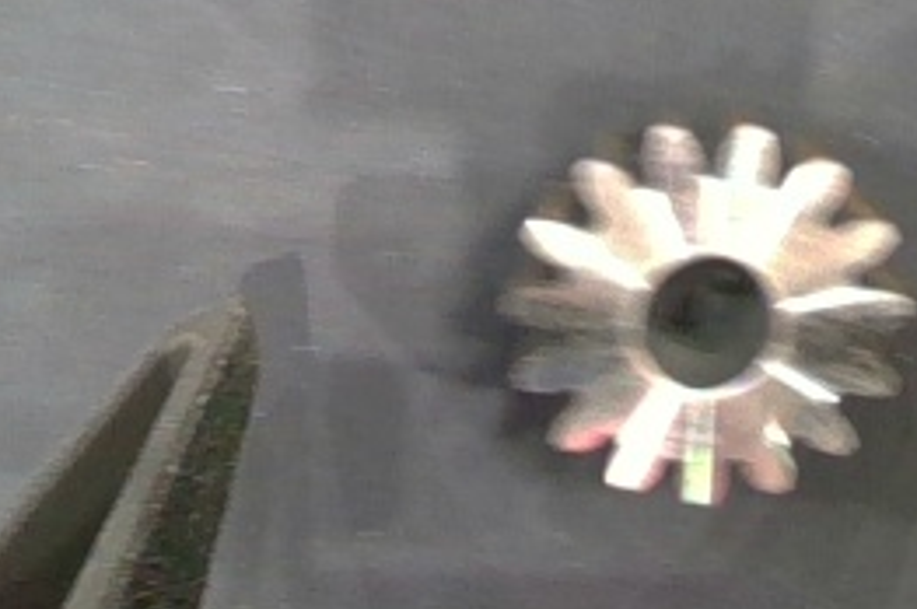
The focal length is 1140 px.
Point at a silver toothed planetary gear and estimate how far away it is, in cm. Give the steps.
Location: (708, 323)
Opposite edges: (536, 274), (885, 350)
Span in the image = sqrt((885 - 536)^2 + (350 - 274)^2) = 357 px
Actual span: about 3.8 cm
Depth = focal length * actual span / span in the image = 1140 * 3.8 / 357 = 12.1 cm
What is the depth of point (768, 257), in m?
0.118
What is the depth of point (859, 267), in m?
0.120
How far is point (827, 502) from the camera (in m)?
0.154
